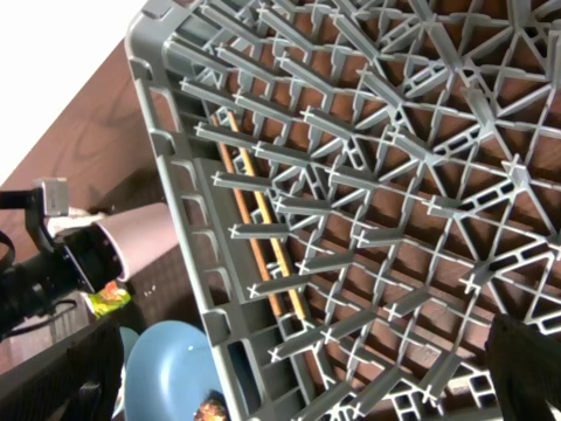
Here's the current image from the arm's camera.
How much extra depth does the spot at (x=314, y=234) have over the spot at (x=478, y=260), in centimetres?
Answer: 8.2 cm
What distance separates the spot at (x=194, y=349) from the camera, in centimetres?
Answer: 47.5 cm
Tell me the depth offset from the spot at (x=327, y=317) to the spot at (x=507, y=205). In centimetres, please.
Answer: -8.8 cm
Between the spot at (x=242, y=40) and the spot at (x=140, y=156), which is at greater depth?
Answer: The spot at (x=140, y=156)
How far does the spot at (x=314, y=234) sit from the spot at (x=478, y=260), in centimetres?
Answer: 14.7 cm
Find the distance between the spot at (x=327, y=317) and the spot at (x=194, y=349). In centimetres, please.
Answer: 20.1 cm
